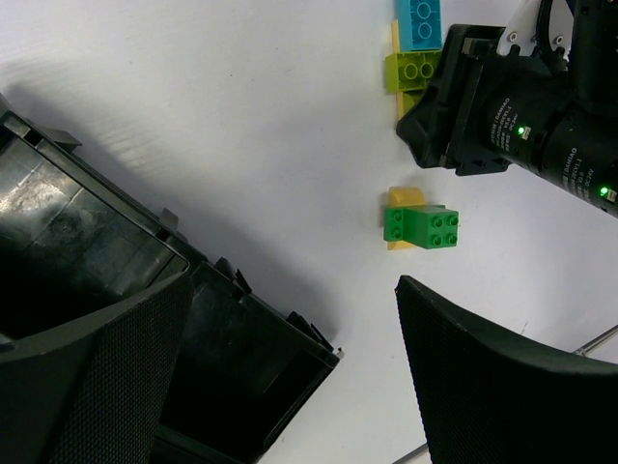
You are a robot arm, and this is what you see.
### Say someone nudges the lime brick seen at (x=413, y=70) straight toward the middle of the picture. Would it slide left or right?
Left

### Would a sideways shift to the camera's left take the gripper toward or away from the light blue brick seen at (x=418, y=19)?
Away from

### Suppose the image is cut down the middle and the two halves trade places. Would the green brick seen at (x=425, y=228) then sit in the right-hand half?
No

